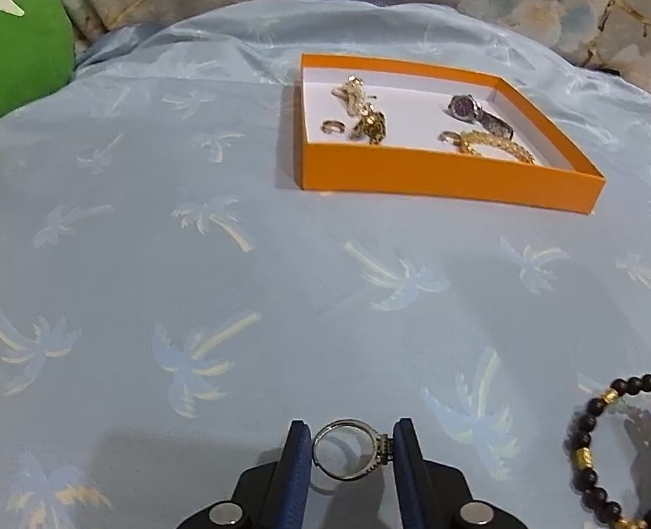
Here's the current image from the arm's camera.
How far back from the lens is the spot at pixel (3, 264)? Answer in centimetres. Close to 18.7 centimetres.
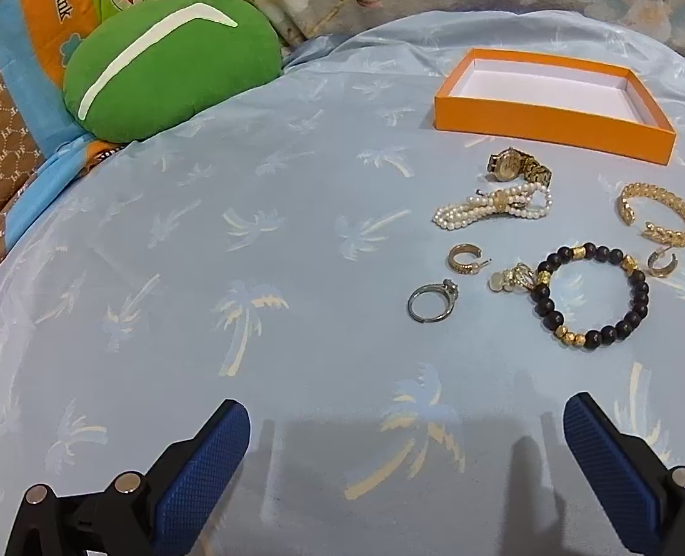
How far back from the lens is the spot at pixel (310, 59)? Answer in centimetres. Close to 59.0 centimetres.
